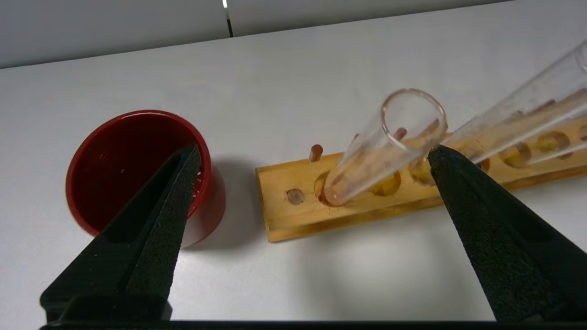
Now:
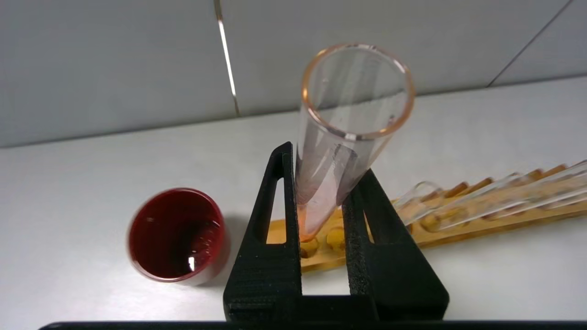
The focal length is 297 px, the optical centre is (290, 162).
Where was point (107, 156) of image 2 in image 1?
[61, 87]
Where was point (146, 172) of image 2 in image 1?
[111, 107]
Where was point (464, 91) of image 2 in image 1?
[523, 0]
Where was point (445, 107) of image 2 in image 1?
[499, 21]
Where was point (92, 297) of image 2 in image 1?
[44, 266]
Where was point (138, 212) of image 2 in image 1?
[84, 148]
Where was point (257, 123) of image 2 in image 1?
[255, 44]
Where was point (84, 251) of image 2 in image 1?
[32, 208]
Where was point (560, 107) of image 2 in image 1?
out of view
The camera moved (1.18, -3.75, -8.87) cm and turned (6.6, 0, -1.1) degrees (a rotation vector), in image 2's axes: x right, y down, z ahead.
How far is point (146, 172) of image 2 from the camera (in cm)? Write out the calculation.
Match in image 1: (111, 107)
Lens distortion: small
Without the rotation = (111, 107) rotated by (-6.6, 0, 1.1) degrees = (114, 138)
Disparity in y = 138 - 172 = -34 px
Pixels from centre = 138 - 162 = -24 px
Depth = (focal length * move down - pixels from centre * move ahead) / disparity = (297 * (-3.75) - (-24) * (-8.87)) / (-34) = (-1113.75 - 212.88) / (-34) = -1326.63 / (-34) = 39.0 cm
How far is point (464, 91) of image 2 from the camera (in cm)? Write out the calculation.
Match in image 1: (523, 0)
Lens distortion: small
Without the rotation = (523, 0) rotated by (-6.6, 0, 1.1) degrees = (513, 46)
Disparity in x = 513 - 464 = 49 px
Pixels from centre = 513 - 290 = 223 px
Depth = (focal length * move right - pixels from centre * move ahead) / disparity = (297 * 1.18 - 223 * (-8.87)) / 49 = (350.46 - (-1978.01)) / 49 = 2328.47 / 49 = 47.5 cm
